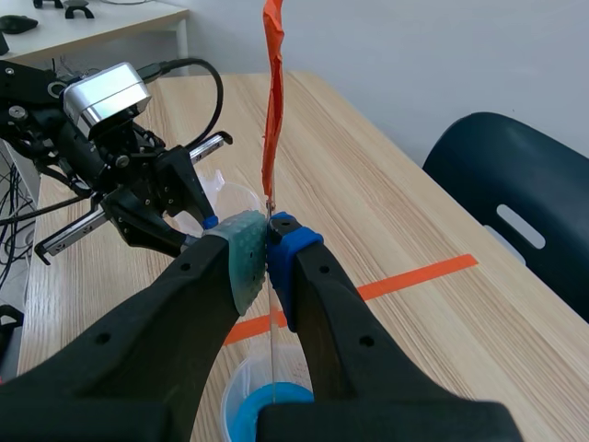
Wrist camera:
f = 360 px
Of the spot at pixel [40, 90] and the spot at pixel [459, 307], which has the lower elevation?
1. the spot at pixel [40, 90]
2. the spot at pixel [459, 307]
2
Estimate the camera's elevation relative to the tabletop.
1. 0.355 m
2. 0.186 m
1
